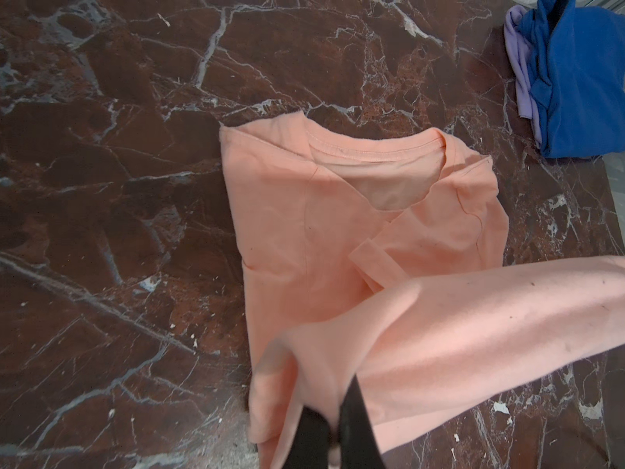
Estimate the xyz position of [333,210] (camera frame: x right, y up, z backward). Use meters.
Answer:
(0.021, 0.021, -0.248)

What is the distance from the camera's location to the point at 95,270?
0.634ft

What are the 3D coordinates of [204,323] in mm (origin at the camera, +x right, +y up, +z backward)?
(-81, -63, -209)

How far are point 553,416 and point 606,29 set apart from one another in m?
0.59

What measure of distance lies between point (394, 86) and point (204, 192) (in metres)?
0.24

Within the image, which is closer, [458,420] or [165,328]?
[165,328]

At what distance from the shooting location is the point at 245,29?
0.25 m

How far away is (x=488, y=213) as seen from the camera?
0.31 metres

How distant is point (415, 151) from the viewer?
0.971 ft

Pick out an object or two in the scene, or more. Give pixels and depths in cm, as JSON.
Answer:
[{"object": "folded royal blue t-shirt", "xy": [577, 81], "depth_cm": 39.0}, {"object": "lilac garment", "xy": [521, 73], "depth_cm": 37.6}]

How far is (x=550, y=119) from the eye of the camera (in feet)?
1.19

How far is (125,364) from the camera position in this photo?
0.627 ft

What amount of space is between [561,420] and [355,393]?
1.453 feet

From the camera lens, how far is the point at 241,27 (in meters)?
0.25

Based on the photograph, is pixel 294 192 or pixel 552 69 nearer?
pixel 294 192

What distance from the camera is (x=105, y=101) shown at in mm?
209

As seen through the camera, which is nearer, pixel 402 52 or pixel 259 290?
pixel 259 290

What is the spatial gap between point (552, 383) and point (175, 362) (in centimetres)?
45.0
